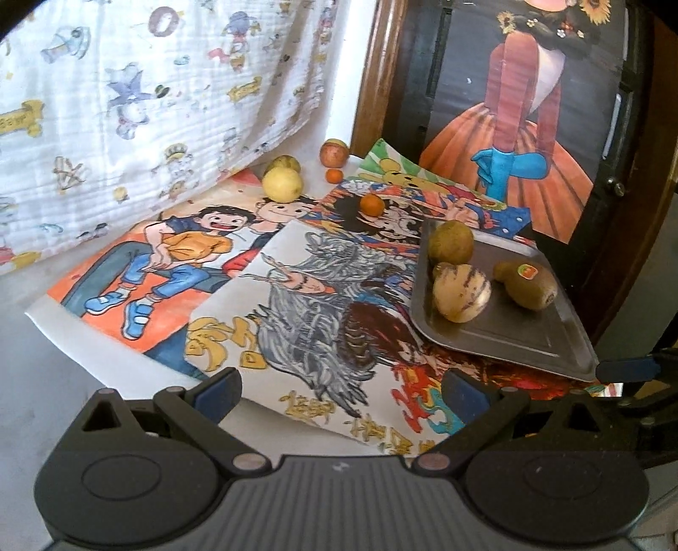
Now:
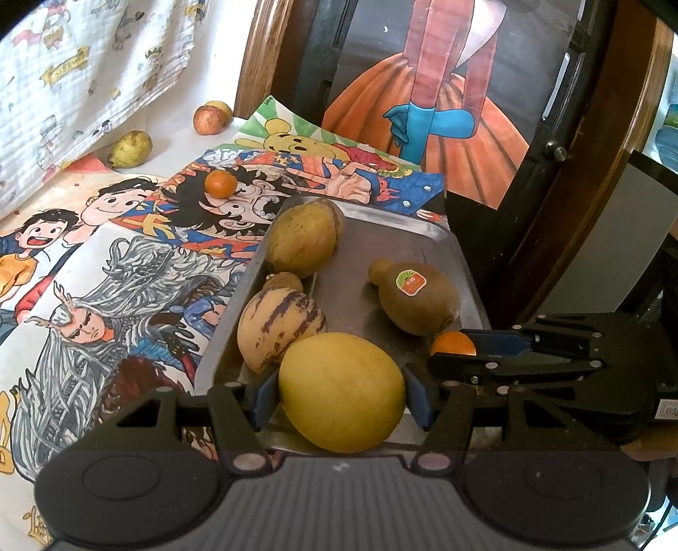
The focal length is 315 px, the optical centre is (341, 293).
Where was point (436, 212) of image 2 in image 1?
[527, 238]
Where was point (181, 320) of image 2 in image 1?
[385, 285]
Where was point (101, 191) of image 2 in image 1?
[265, 199]
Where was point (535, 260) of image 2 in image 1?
[602, 289]
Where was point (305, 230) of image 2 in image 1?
[459, 236]
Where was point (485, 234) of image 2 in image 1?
[558, 267]
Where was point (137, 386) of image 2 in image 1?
[371, 317]
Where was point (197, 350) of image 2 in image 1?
[403, 302]
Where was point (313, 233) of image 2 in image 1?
[463, 239]
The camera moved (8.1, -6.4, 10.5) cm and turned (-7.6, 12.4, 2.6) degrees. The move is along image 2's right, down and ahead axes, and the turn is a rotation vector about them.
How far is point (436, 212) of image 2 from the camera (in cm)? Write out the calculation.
Same point in image 1: (527, 238)
Lens distortion: too large to triangulate
Depth by eye ≈ 41.5 cm
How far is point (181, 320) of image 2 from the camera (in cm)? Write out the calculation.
Same point in image 1: (385, 285)
Lens distortion: too large to triangulate
Depth by eye ≈ 18.7 cm
